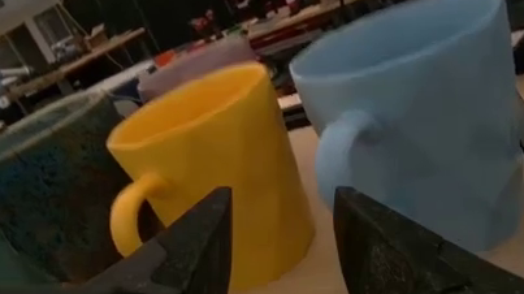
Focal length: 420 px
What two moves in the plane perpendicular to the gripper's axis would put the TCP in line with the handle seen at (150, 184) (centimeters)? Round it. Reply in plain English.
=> The sideways and vertical offset from the gripper's axis to the handle seen at (150, 184) is 6 cm to the left and 3 cm down.
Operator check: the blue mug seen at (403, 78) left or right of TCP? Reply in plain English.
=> To bring the tool in line with the blue mug seen at (403, 78), nudge it right.
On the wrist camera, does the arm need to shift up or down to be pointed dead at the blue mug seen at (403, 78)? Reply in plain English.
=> The gripper, to aim squarely at the blue mug seen at (403, 78), must move in the image up.
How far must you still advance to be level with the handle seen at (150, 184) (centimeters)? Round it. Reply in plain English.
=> The axial distance from the jaws to the handle seen at (150, 184) is 8 cm.
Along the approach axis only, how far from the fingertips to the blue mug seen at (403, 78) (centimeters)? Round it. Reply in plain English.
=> The along-axis distance from the fingertips to the blue mug seen at (403, 78) works out to 5 cm.
